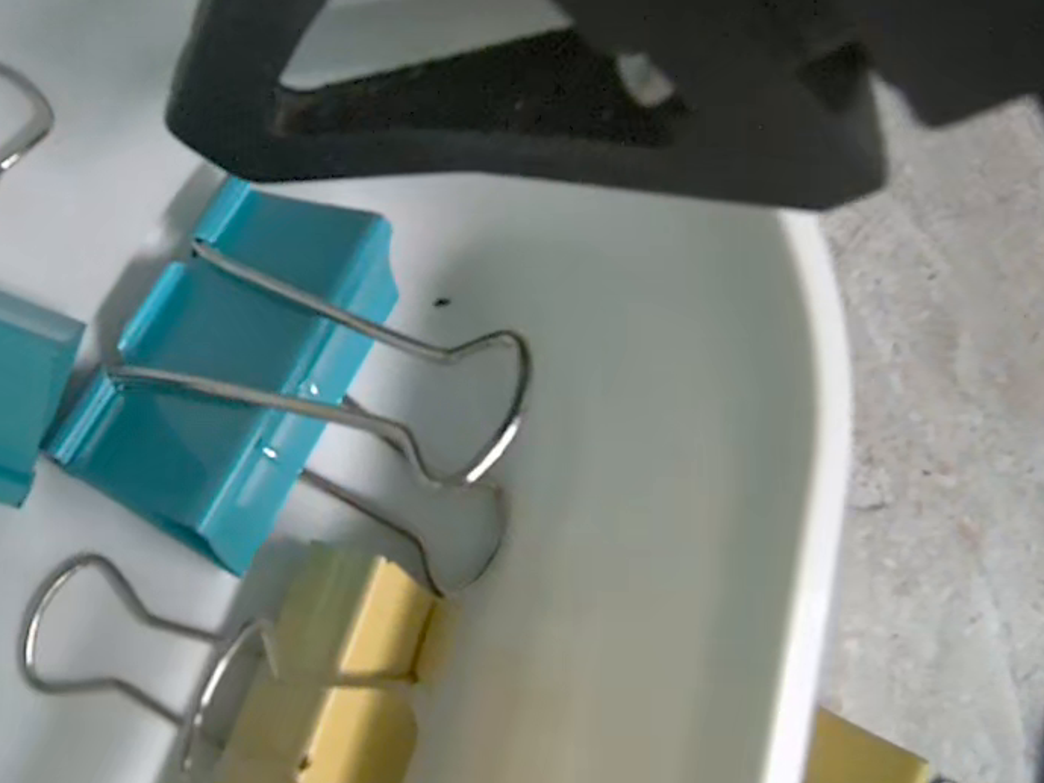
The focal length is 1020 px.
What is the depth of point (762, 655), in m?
0.117
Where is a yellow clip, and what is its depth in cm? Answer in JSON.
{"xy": [311, 754], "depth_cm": 14.4}
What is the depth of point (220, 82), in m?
0.113
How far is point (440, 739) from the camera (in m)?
0.165
